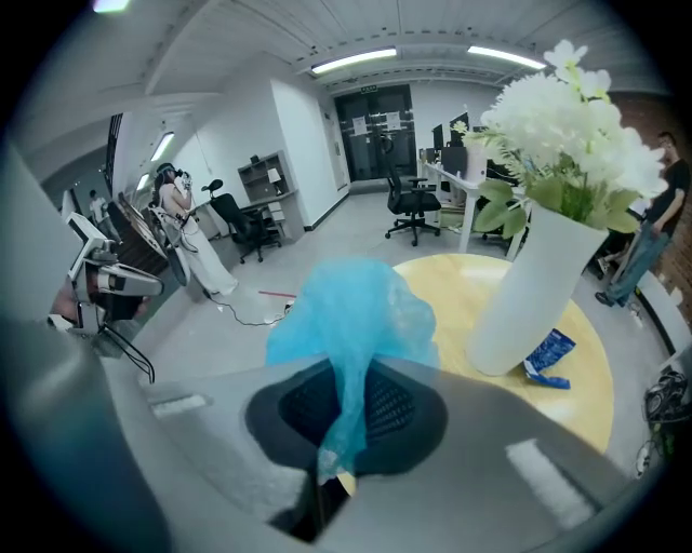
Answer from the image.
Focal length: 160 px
If I drew a straight line from the spot at (475, 171) to the round wooden counter at (453, 302), how long would it be in meters? Number only.
Answer: 1.17
Who's farther from the camera here, the spot at (366, 213) or the round wooden counter at (453, 302)?
Answer: spot at (366, 213)
Does the camera see the spot at (364, 184) at a greater distance than the spot at (440, 245)?
Answer: yes
I need to know if the spot at (475, 171) is closer than 2 meters to the camera.
Answer: yes
What is the distance between the camera and the spot at (342, 369) in meters? Number only.
Answer: 0.09
what depth is the spot at (269, 265) at
Report lengths in meters. Number only.
Answer: 2.02
What is the distance between the camera and the spot at (393, 187) in meters? Number only.
Answer: 1.69
Work out how far the spot at (393, 187) is from the spot at (342, 369). Report lengths in meters. Number only.
Answer: 1.95
